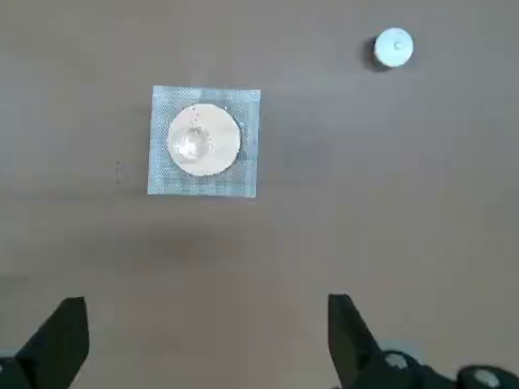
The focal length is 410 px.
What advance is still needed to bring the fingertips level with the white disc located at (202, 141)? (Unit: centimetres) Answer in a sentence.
The forward distance from the fingertips along the gripper's pointing direction to the white disc located at (202, 141) is 32 cm.
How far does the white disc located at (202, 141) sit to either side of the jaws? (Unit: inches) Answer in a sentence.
Centering the tool tip on the white disc located at (202, 141) calls for a sideways translation of 1 in to the left.
